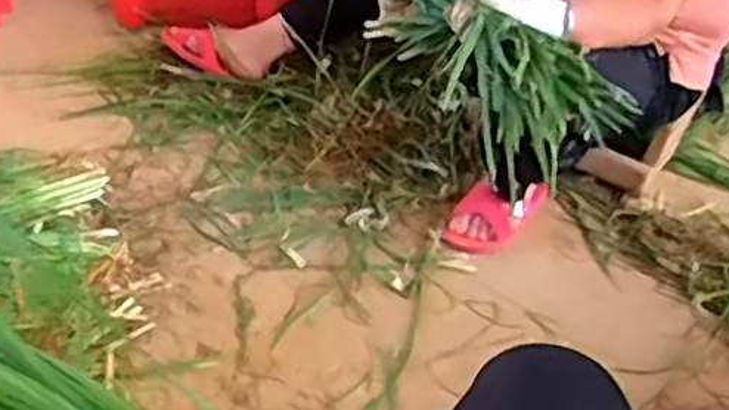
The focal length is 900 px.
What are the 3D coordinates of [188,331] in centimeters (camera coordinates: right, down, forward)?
(-24.6, 17.6, 123.2)

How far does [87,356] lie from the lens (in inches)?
45.65

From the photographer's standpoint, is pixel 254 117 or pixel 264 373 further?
pixel 254 117

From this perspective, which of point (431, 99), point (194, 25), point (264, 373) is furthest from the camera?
point (194, 25)

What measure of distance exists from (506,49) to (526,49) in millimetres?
25

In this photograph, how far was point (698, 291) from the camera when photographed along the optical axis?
133.8cm

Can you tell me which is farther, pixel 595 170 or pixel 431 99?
pixel 431 99

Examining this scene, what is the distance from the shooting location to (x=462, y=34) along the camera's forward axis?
107.2cm

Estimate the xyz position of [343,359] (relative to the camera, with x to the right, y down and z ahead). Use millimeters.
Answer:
(-30, 208, 1206)

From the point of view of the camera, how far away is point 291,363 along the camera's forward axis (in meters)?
1.190

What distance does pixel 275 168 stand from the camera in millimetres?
1541

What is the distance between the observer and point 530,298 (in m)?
1.323

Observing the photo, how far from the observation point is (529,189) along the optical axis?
4.542 feet

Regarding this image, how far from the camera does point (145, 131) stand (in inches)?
63.96

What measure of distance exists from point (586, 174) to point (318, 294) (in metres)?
0.513

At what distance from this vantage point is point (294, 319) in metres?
1.255

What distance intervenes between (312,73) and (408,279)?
553 mm

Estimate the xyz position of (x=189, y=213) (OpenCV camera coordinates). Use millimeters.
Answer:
(-286, 13, 1448)

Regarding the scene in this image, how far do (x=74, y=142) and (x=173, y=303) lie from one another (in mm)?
535

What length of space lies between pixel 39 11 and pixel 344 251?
3.201 feet

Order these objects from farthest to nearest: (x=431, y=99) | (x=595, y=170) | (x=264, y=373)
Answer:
(x=431, y=99), (x=595, y=170), (x=264, y=373)

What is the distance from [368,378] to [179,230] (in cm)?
41.8

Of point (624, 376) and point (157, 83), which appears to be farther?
point (157, 83)
